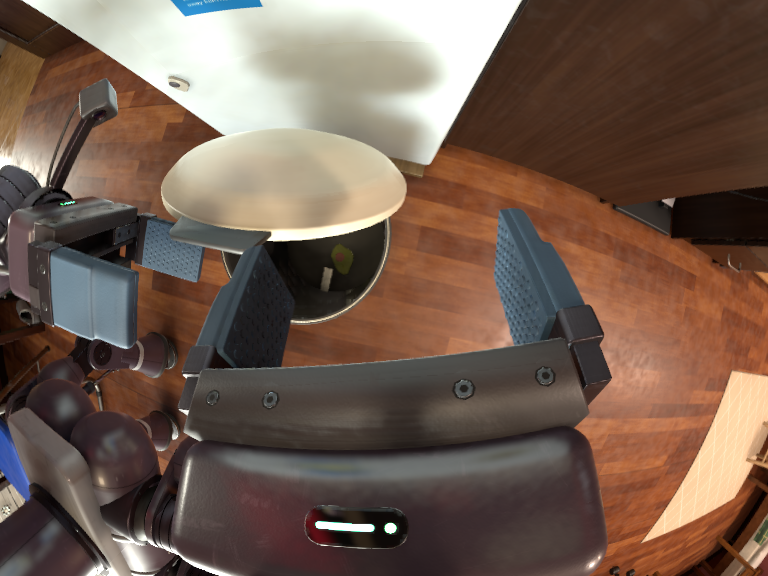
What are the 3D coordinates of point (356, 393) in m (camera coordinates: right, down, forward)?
(-0.006, 0.023, 0.064)

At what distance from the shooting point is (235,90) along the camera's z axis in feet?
1.314

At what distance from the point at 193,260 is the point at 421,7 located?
280 mm

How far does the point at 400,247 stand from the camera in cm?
75.4

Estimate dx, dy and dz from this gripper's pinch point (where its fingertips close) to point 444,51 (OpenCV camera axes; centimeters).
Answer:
(6.1, -22.7, 12.0)

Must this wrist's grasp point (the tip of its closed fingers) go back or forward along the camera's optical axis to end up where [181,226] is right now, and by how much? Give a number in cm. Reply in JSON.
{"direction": "forward", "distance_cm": 5.6}

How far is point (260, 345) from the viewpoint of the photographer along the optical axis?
0.112 m

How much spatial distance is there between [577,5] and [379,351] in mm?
771

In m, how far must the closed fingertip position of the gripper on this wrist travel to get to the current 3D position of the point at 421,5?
0.236

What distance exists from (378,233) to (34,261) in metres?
0.668

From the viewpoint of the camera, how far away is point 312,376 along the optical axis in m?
0.069

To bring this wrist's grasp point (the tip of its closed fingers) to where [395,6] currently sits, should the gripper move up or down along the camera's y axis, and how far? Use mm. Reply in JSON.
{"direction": "up", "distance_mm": 232}

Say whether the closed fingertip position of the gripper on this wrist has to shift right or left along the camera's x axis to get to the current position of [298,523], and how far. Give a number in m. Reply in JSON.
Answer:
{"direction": "left", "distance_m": 0.016}

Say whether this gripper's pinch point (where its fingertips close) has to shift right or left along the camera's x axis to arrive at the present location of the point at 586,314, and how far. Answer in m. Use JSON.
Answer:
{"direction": "right", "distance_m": 0.054}

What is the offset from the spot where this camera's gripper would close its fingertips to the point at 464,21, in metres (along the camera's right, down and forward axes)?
(0.070, -0.220, 0.066)

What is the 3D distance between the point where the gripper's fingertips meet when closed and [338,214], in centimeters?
10.3

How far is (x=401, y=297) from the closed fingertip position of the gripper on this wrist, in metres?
0.639

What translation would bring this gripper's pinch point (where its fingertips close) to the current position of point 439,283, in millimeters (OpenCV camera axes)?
(136, 0, 633)

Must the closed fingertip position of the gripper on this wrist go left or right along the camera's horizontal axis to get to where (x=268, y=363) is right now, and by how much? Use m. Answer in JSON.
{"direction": "left", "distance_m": 0.045}

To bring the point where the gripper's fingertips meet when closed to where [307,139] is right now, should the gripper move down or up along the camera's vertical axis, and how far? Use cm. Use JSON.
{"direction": "up", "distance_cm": 13.0}
